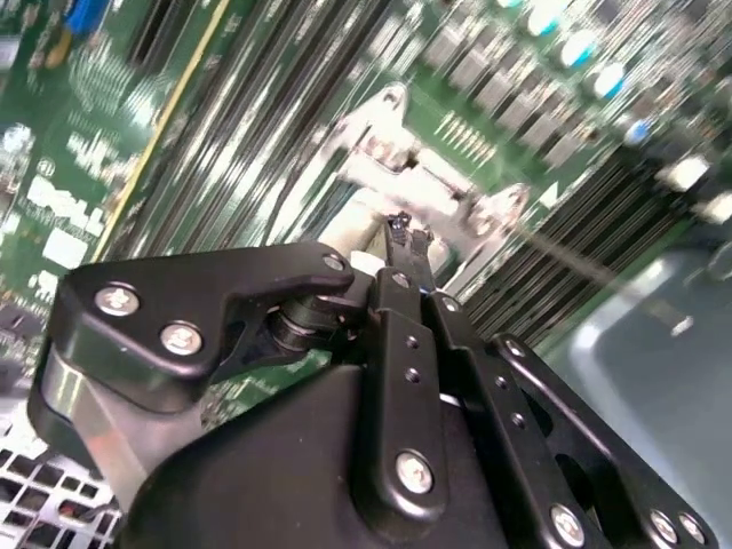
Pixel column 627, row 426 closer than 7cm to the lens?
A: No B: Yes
A
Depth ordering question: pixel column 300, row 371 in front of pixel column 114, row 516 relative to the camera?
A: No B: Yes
B
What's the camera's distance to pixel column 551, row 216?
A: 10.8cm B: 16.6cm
B
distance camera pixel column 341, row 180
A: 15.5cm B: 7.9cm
A
